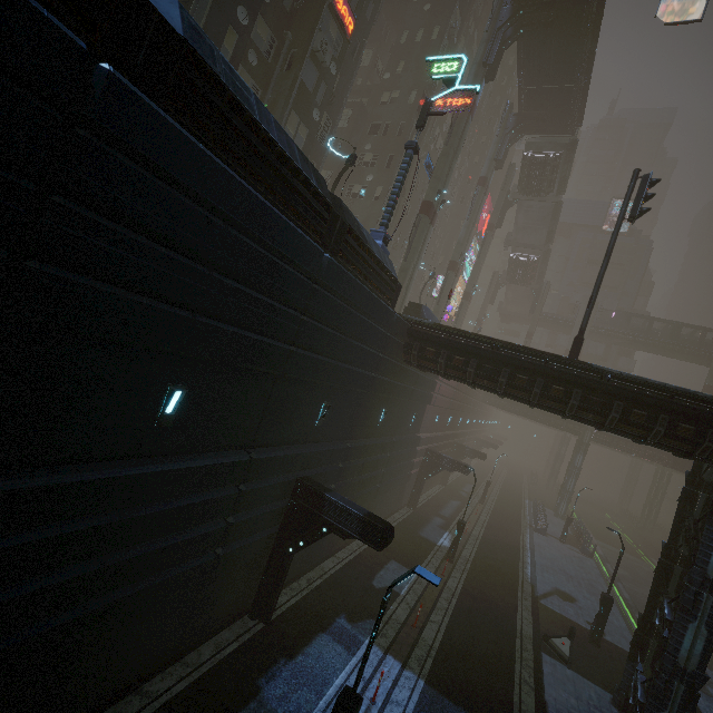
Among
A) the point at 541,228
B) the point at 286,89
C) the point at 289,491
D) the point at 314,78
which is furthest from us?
the point at 541,228

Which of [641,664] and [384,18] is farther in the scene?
[384,18]

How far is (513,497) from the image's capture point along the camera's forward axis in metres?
45.4

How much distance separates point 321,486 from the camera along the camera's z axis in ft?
39.8

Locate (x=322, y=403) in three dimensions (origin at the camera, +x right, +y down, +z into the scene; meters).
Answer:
(-1.20, 1.68, 12.62)

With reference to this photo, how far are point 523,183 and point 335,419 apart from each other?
39.9 meters

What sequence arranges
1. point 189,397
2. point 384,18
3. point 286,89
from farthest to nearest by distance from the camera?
point 384,18, point 286,89, point 189,397

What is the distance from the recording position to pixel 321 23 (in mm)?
19891

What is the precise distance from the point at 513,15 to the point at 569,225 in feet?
188

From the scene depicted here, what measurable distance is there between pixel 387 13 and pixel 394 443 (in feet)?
136

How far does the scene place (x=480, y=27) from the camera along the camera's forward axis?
42844mm

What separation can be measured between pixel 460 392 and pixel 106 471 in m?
32.1

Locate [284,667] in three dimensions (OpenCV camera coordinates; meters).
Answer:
(-2.15, 9.30, 10.65)

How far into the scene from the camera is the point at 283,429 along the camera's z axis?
36.2 ft

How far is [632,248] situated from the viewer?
64.7 m

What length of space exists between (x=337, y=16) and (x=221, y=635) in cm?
2972

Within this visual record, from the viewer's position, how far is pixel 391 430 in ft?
65.9

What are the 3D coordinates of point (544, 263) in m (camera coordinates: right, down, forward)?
(26.39, -13.08, 50.12)

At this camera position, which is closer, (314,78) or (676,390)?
(676,390)

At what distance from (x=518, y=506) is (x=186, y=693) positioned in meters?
41.0

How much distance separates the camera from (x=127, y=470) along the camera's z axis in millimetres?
6762

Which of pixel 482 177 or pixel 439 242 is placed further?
pixel 439 242

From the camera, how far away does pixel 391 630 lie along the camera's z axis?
1385 cm
